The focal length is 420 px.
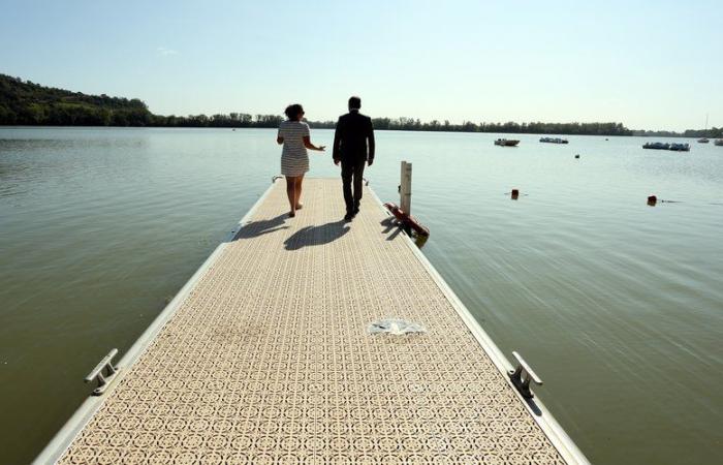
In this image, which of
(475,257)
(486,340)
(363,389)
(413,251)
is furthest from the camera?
(475,257)

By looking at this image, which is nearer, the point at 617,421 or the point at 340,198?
the point at 617,421

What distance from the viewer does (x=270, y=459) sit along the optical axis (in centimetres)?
230

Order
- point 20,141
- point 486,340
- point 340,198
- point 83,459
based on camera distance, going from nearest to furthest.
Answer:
point 83,459 < point 486,340 < point 340,198 < point 20,141

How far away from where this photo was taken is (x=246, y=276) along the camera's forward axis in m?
5.11

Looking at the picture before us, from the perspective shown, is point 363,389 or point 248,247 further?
point 248,247

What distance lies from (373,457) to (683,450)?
2.84m

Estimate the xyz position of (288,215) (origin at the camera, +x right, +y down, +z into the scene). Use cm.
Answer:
(-152, -36, 874)

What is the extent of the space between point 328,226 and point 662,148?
92444 millimetres

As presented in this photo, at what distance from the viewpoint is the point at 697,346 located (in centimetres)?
506

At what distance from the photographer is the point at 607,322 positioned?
5648 mm

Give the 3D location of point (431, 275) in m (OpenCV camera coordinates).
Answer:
(0.87, 0.53, 5.19)

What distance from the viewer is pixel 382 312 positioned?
418cm

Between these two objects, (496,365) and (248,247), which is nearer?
(496,365)

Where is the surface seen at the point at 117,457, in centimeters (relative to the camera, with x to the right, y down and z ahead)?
(-135, 124, 231)

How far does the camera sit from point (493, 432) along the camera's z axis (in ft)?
8.32

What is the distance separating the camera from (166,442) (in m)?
2.42

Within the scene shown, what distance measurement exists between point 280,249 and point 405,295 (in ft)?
7.85

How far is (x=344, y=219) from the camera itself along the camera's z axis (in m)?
8.34

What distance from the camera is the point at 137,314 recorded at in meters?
5.59

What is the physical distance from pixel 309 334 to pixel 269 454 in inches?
56.8

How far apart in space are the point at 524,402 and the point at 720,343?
13.4ft

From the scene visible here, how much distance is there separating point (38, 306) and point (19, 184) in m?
13.9
